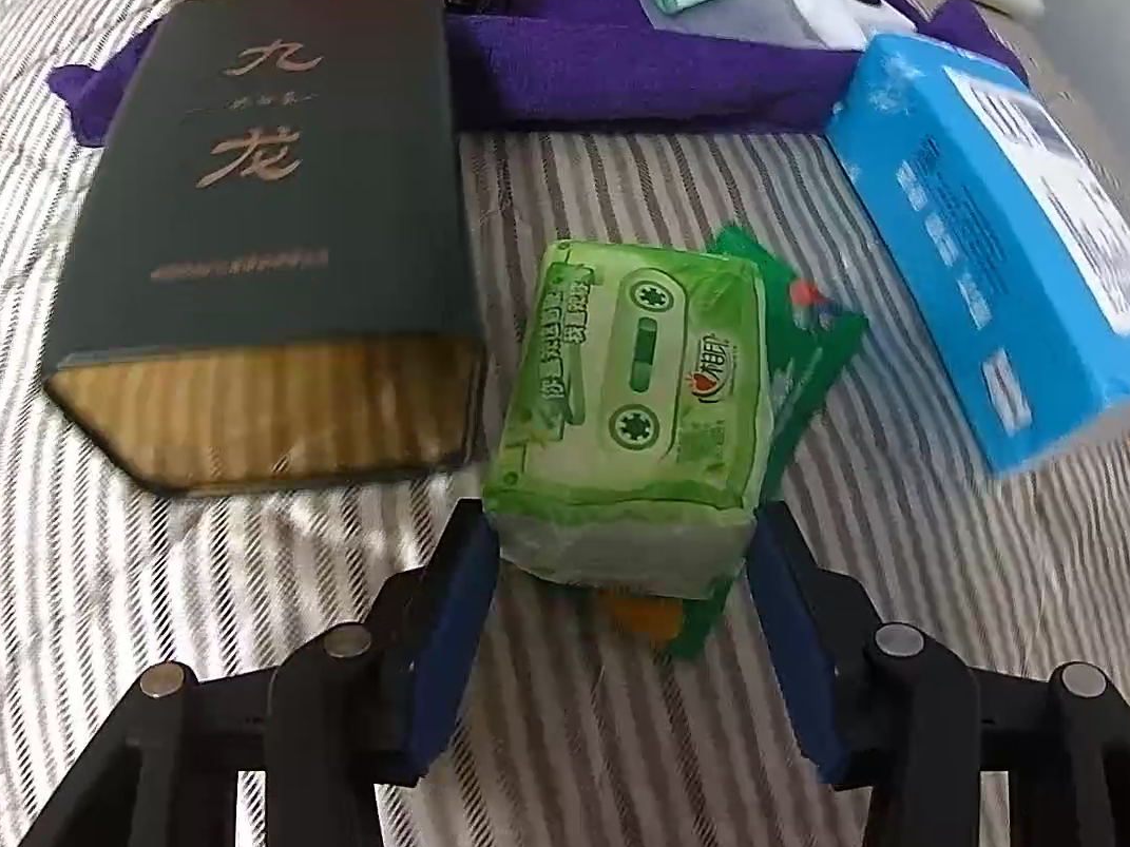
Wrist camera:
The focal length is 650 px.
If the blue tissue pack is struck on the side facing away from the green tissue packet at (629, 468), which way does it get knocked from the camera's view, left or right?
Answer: Left
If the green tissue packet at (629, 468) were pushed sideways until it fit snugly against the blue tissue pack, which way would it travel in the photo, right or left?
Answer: Right
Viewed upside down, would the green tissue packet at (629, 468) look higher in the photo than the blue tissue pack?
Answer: Yes
